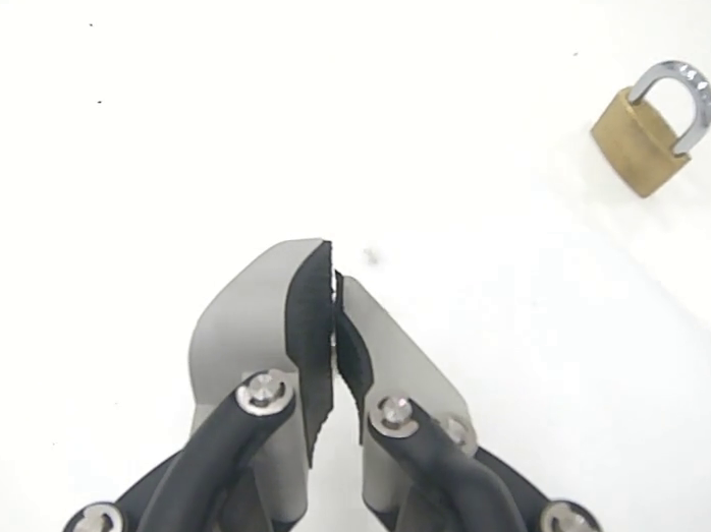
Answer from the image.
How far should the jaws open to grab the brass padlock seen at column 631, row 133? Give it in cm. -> 4.0cm
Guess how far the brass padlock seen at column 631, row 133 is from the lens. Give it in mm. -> 223mm
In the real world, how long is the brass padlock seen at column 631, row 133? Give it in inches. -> 2.3in
